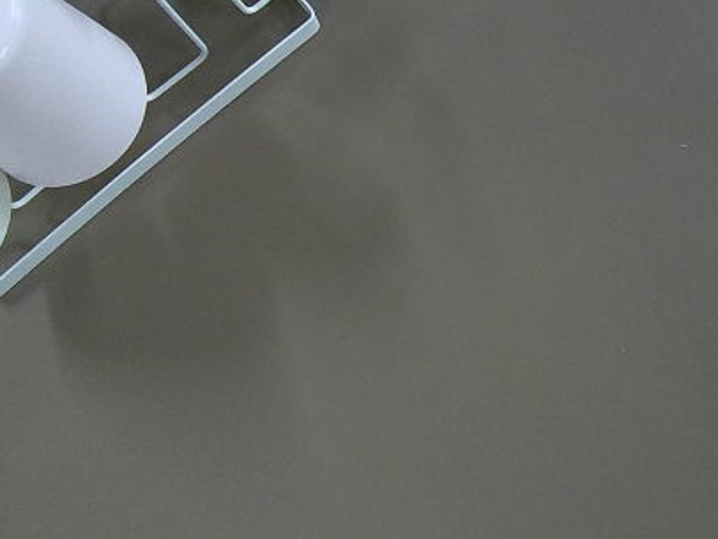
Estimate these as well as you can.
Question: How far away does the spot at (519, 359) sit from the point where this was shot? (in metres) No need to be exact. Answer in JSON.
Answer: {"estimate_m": 0.40}

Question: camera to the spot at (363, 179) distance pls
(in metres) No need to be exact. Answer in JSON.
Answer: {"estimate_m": 0.43}

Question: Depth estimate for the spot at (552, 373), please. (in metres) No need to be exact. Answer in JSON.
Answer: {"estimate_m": 0.40}

